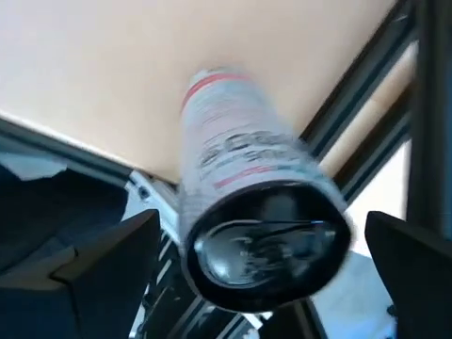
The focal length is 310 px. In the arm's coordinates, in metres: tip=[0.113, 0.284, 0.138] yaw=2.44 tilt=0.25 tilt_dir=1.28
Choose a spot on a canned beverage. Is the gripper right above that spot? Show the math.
Canned beverage: at (271, 245)
Going straight down, the gripper lands at: (266, 223)
Error right in the image ≈ 0.000 m
Error up in the image ≈ -0.001 m
Image right, in the arm's axes = (cos(yaw), sin(yaw)) = (cos(2.44), sin(2.44)) = (-0.764, 0.645)
Image up, in the arm's axes = (-sin(yaw), cos(yaw)) = (-0.645, -0.764)
Move = error right · image right + error up · image up = 0.000 · (-0.764, 0.645) + (-0.001) · (-0.645, -0.764) = (0.001, 0.001) m
Target = tip + move = (0.113, 0.284) + (0.001, 0.001) = (0.114, 0.285) m
Distance to move = √(0.001² + 0.001²) = 0.001 m
Lined up (within 0.02 m)? 0.001 < 0.02, so yes
